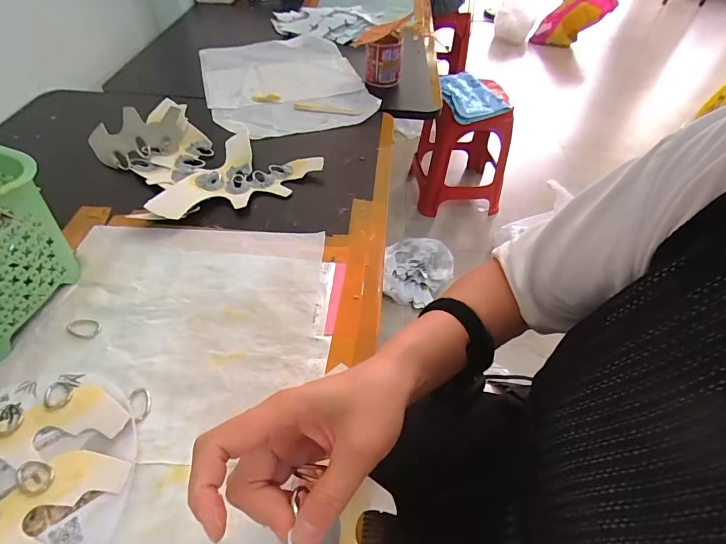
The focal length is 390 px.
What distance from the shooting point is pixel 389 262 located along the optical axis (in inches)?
54.78

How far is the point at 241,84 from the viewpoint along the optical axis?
2.375 ft

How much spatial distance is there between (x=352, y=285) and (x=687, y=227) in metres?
0.279

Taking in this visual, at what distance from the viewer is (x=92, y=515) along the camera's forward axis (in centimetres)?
27.1

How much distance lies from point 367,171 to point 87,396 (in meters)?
0.407

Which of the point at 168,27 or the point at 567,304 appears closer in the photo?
the point at 567,304

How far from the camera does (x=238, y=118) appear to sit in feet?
2.090

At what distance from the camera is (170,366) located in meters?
0.350

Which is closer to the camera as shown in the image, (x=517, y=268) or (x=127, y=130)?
(x=517, y=268)

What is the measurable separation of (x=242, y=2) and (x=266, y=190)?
859 millimetres

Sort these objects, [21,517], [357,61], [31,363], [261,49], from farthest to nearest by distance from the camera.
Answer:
[261,49], [357,61], [31,363], [21,517]

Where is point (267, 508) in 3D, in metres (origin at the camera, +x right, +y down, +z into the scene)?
(-0.050, 0.125, 0.207)

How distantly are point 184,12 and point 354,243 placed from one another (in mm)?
952

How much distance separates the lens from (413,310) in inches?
52.49

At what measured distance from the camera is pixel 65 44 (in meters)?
0.820

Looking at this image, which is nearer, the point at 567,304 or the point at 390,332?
the point at 567,304

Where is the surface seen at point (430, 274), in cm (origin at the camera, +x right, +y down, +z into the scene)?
(23.4, 1.1, 135.6)

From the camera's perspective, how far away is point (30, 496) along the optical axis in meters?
0.277

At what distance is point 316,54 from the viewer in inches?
31.89

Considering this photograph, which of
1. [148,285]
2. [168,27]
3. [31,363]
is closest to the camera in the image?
[31,363]

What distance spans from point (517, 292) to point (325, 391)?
206 mm

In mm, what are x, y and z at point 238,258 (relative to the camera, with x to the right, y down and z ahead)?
(-136, -14, 435)

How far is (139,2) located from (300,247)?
2.953 feet
